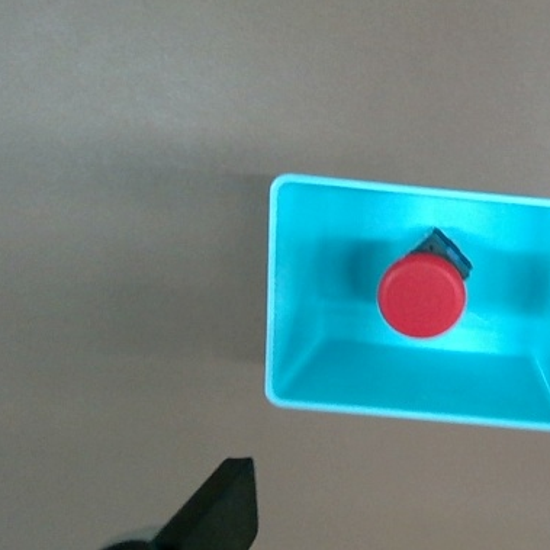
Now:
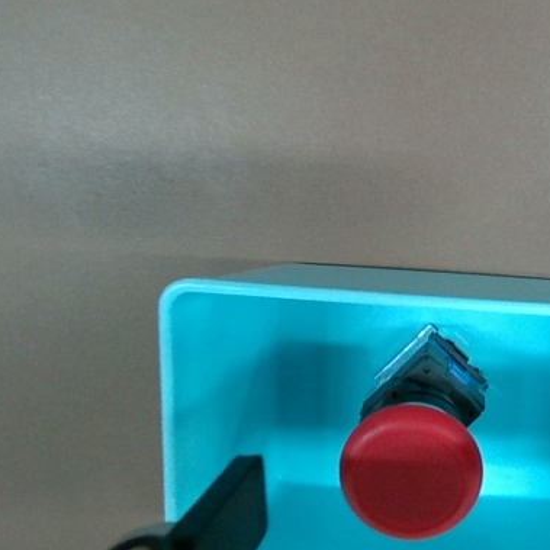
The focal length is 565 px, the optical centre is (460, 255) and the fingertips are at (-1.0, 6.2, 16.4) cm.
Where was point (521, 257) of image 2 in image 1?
[498, 181]
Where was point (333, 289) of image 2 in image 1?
[376, 182]
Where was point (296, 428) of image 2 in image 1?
[336, 300]
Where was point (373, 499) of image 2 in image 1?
[397, 310]
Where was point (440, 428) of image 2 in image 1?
[441, 268]
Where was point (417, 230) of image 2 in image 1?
[427, 161]
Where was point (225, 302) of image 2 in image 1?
[301, 198]
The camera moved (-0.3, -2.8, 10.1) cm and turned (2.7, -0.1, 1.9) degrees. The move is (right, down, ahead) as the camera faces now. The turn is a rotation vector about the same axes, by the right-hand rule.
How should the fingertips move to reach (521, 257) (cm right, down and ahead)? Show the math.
In image 1: (498, 181)
Lens distortion: small
With the camera's turn undone = (498, 181) rotated by (-2.7, 0.1, -1.9) degrees = (497, 207)
Shift in y = 207 - 257 = -50 px
Pixels from centre = 207 - 255 = -48 px
Depth = (focal length * move down - pixels from centre * move ahead) / shift = (565 * (-2.8) - (-48) * 10.1) / (-50) = (-1582 - (-484.8)) / (-50) = -1097.2 / (-50) = 21.9 cm
Right of the camera = (x - centre x) * depth / focal length = (521 - 460) * 21.9 / 565 = 2.4 cm
Down from the camera = (y - centre y) * depth / focal length = (257 - 255) * 21.9 / 565 = 0.1 cm
Offset = (right, down, depth) - fingertips = (2.4, 0.1, 21.9) - (-1.0, 6.2, 16.4) = (3.4, -6.1, 5.5) cm
Between the fingers? no
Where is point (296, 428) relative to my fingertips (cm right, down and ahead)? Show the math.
In image 1: (336, 300)
Lens distortion: small
With the camera's turn undone = (336, 300) rotated by (-2.7, 0.1, -1.9) degrees = (338, 331)
Shift in y = 331 - 428 = -97 px
Pixels from centre = 331 - 255 = 76 px
Depth = (focal length * move down - pixels from centre * move ahead) / shift = (565 * (-2.8) - 76 * 10.1) / (-97) = (-1582 - 767.6) / (-97) = -2349.6 / (-97) = 24.2 cm
Right of the camera = (x - centre x) * depth / focal length = (296 - 460) * 24.2 / 565 = -7.0 cm
Down from the camera = (y - centre y) * depth / focal length = (428 - 255) * 24.2 / 565 = 7.4 cm
Offset = (right, down, depth) - fingertips = (-7.0, 7.4, 24.2) - (-1.0, 6.2, 16.4) = (-6.0, 1.2, 7.8) cm
Between the fingers? no
